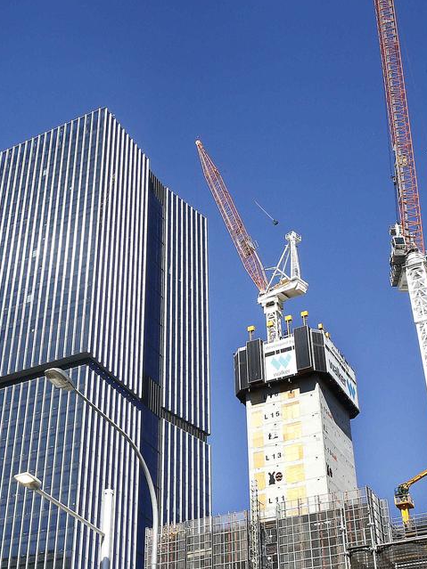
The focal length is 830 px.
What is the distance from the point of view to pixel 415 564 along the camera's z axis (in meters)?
51.5

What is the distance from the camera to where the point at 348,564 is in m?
54.9

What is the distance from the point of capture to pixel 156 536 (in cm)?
3061

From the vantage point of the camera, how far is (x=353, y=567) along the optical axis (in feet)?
176

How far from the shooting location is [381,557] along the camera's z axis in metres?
52.1

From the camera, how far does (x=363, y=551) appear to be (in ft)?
174

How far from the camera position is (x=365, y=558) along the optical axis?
2170 inches
